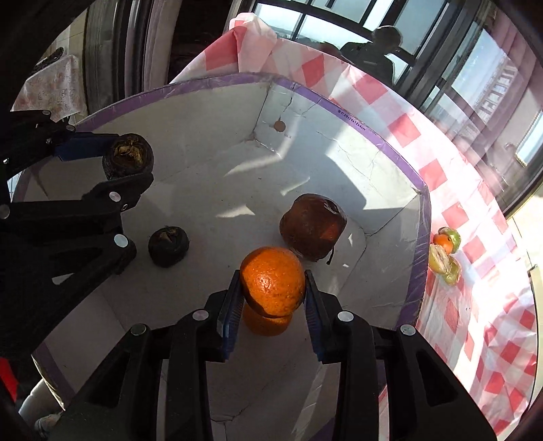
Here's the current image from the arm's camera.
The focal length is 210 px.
1. Which sits closer to the camera, the orange fruit at (272,274) or the green fruit at (438,259), in this frame?
Options: the green fruit | the orange fruit
the orange fruit
2. Looking at the orange fruit at (272,274), how wide is it?
Options: 3.0 cm | 1.5 cm
3.0 cm
